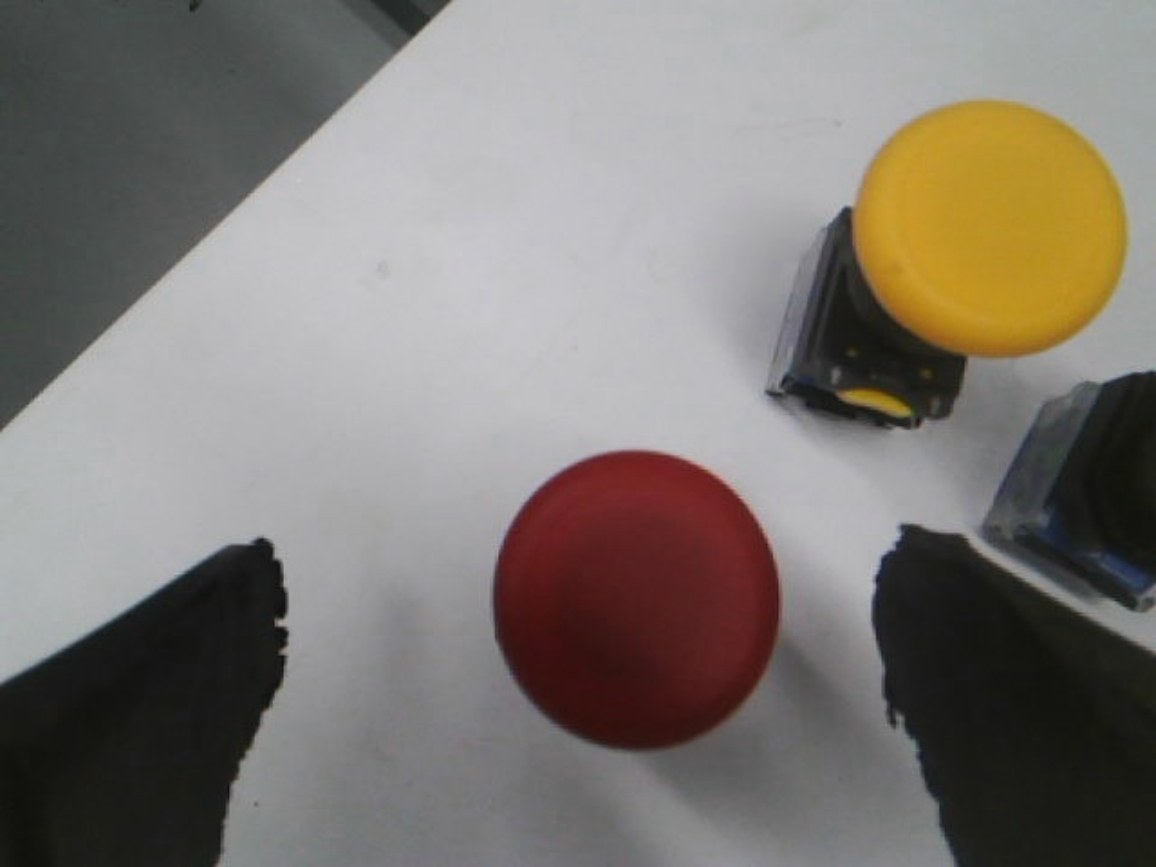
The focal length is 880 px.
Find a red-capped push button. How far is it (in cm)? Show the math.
Pixel: (636, 586)
Edges: (637, 452), (637, 746)
Size in pixels = 746 - 452 = 294 px
True size ~ 3.8 cm
Depth = focal length * true size / size in pixels = 880 * 3.8 / 294 = 11.4 cm
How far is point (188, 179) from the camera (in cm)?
102.0
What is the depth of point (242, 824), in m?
0.179
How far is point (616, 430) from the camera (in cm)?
19.5
